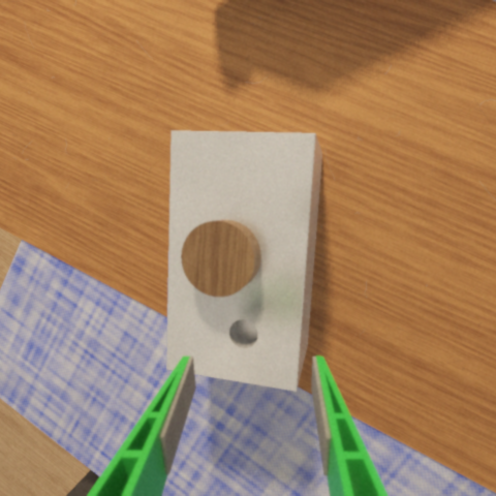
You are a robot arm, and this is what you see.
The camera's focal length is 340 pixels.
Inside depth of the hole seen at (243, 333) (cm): 1.1
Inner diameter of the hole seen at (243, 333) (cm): 1.5
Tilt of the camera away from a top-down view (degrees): 17
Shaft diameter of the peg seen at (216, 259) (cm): 3.4
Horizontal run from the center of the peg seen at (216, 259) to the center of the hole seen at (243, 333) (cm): 3.9
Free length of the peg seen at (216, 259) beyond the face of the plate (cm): 1.3
